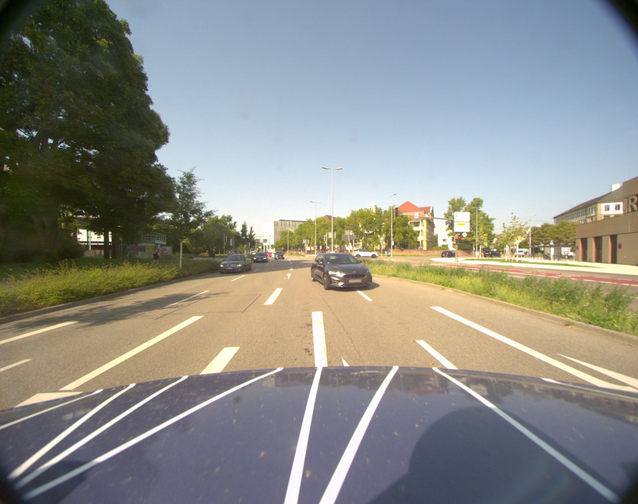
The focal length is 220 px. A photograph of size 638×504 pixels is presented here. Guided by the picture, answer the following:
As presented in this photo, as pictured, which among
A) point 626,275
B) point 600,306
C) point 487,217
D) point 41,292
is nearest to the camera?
point 600,306

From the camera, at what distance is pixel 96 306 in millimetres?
7457

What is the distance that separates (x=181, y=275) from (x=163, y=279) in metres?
1.64

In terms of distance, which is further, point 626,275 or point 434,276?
point 626,275

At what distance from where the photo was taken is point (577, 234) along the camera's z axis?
91.4 ft

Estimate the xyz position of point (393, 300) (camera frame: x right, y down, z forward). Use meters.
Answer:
(2.38, 1.48, 7.23)

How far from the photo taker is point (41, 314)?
612 cm

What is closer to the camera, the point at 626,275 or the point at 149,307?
the point at 149,307

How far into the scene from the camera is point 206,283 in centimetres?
1225

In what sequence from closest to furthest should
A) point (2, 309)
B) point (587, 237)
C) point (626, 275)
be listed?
point (2, 309), point (626, 275), point (587, 237)

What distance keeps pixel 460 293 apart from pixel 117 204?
67.1 ft

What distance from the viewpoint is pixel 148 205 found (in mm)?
16228

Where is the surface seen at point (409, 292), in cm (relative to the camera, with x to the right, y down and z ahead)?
(337, 142, 841)

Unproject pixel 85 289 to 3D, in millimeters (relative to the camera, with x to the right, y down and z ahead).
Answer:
(-8051, 1205, 7691)

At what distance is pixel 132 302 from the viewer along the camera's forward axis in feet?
26.3

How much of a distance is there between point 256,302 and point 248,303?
0.86 feet

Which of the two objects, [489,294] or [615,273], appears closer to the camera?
[489,294]

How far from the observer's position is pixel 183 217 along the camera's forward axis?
565 inches

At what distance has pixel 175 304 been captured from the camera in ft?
25.0

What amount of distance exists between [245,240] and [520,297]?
3088 cm

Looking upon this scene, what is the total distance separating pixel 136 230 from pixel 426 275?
20.1 m

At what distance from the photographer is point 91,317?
6169 mm

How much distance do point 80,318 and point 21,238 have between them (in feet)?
75.1
